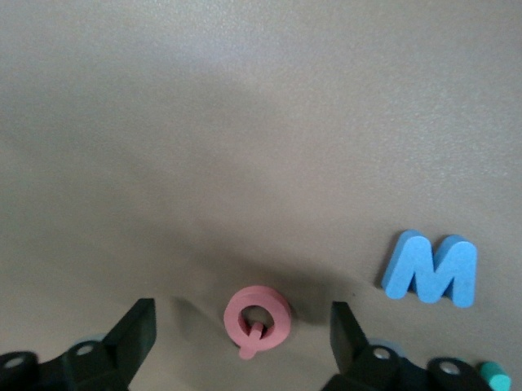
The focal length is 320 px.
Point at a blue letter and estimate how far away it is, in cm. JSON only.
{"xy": [446, 273], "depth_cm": 13.8}
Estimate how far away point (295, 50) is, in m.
0.129
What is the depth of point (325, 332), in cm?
15.7
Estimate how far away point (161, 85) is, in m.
0.137
